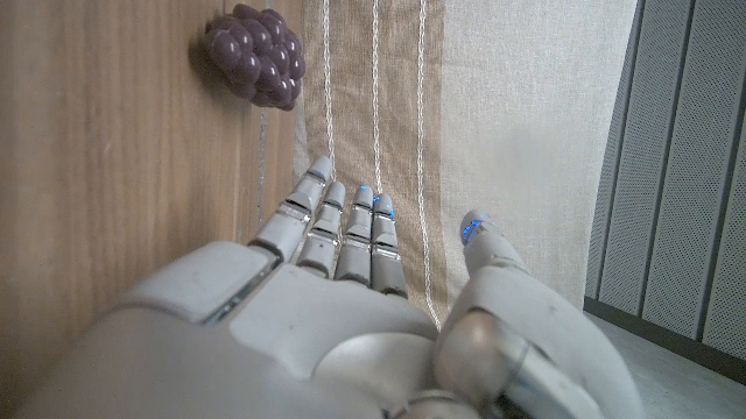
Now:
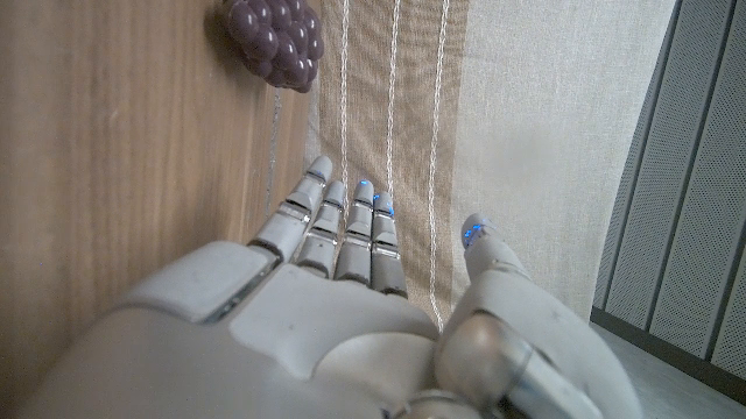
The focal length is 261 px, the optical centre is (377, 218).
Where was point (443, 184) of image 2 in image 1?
[432, 188]
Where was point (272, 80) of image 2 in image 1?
[257, 101]
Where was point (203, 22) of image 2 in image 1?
[187, 53]
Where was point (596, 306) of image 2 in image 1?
[589, 296]
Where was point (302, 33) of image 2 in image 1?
[283, 55]
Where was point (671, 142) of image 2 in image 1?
[647, 132]
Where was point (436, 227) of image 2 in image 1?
[428, 230]
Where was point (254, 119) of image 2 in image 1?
[241, 138]
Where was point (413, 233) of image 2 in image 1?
[405, 238]
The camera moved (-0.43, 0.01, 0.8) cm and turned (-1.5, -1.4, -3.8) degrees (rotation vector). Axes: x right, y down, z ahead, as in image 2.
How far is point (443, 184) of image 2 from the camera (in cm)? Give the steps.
Match in image 1: (432, 188)
Lens distortion: small
Corrected for the turn = (432, 188) rotated by (1.5, 1.4, 3.8) degrees = (441, 185)
Shift in x = 441 - 443 = -2 px, too small to triangulate
Estimated depth ≈ 62.9 cm
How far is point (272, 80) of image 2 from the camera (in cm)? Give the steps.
Match in image 1: (257, 101)
Lens distortion: small, but non-square pixels can throw off triangulation
Estimated depth ≈ 20.0 cm
